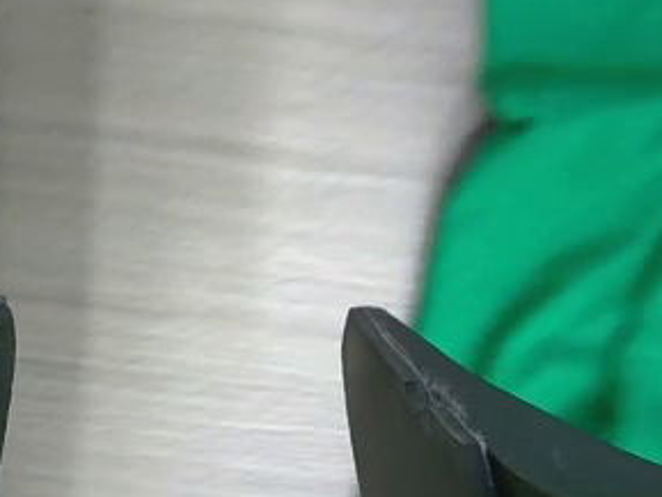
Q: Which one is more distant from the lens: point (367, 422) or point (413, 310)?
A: Point (413, 310)
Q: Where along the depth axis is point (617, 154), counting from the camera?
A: 35.3 centimetres
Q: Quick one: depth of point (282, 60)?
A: 33.8 centimetres
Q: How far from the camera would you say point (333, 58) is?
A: 34.1 centimetres
